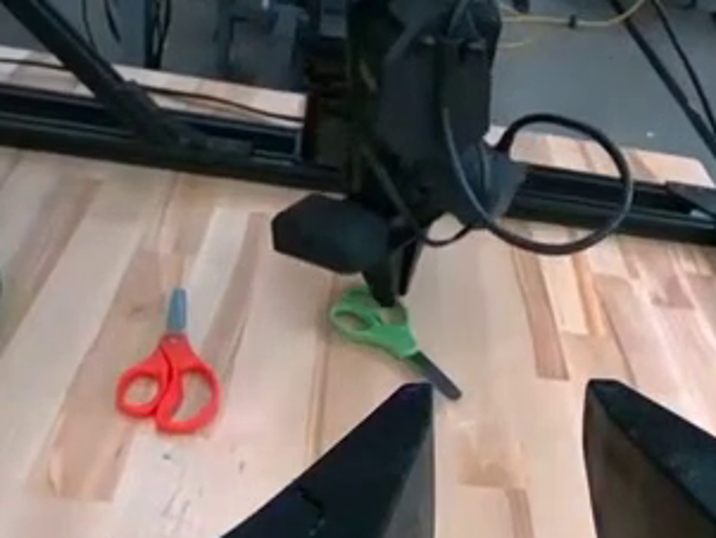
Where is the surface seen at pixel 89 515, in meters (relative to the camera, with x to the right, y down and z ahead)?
(-0.129, 0.120, 0.390)

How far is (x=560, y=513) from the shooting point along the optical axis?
420mm

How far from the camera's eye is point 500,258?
2.029 feet

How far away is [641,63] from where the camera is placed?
3747mm

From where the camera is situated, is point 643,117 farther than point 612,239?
Yes

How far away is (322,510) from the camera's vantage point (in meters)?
0.07

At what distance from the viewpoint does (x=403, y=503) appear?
72 millimetres

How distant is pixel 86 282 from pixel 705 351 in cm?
44.0

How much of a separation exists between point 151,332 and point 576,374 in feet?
0.92

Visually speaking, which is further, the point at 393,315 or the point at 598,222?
the point at 598,222

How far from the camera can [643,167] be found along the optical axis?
0.78 meters

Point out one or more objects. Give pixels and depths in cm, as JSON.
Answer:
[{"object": "scissors", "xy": [381, 322], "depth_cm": 52.7}]

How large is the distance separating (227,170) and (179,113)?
8.0cm

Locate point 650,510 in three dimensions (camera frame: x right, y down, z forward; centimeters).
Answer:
(3.0, 2.5, 7.7)

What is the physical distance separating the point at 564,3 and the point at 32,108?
4.19 m

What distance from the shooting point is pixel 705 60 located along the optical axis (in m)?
3.96

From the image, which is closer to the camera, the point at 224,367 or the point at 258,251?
the point at 224,367

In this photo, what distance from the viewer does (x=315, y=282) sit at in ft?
1.85
